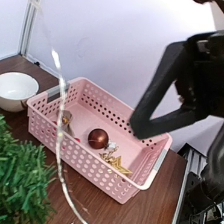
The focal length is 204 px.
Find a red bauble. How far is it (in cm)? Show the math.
Position in the image: (98, 138)
Endpoints: (87, 138), (108, 138)
Apparent size = 108 - 87 = 21 px
Physical size ≈ 4.9 cm
Depth = focal length × physical size / apparent size = 204 × 4.9 / 21 = 47.6 cm
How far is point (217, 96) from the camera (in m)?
0.148
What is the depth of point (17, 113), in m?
0.461
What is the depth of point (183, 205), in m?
0.451
